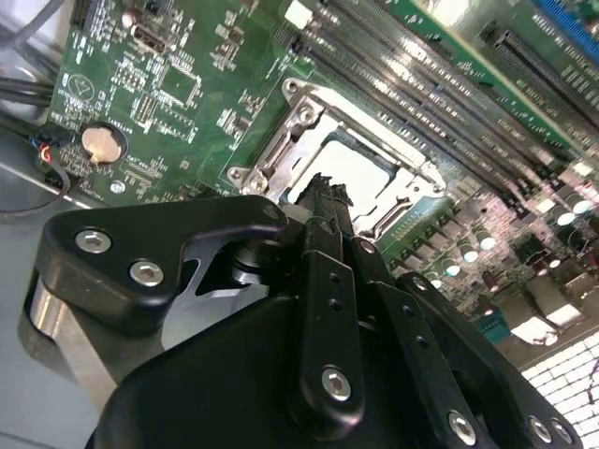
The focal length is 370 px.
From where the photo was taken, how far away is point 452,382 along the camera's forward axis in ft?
0.24

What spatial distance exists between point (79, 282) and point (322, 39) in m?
0.14

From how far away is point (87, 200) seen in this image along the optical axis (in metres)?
0.21

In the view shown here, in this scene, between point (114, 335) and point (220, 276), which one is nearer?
point (114, 335)

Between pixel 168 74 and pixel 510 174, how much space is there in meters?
0.18

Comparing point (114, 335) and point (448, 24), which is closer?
point (114, 335)

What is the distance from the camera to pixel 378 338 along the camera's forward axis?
3.48 inches

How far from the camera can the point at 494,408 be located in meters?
0.08

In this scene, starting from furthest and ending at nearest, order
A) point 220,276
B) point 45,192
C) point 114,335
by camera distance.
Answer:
point 45,192 > point 220,276 > point 114,335

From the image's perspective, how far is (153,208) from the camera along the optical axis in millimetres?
88

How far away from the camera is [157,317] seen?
0.228 ft

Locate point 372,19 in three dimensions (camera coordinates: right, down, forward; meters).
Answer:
(0.031, -0.084, 0.152)

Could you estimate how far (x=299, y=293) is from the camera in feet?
0.29

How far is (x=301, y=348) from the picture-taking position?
0.221ft

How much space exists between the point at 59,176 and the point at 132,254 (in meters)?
0.17

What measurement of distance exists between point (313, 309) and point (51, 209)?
18.2 cm

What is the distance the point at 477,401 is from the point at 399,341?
2.9 cm

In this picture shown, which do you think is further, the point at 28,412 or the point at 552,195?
the point at 552,195

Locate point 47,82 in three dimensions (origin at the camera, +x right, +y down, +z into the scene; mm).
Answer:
(-131, -74, 193)

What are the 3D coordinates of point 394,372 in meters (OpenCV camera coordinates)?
(0.020, 0.032, 0.078)

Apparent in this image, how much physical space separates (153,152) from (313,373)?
168 millimetres

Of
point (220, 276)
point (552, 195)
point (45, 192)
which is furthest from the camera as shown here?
point (45, 192)

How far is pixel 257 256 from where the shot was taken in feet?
0.35
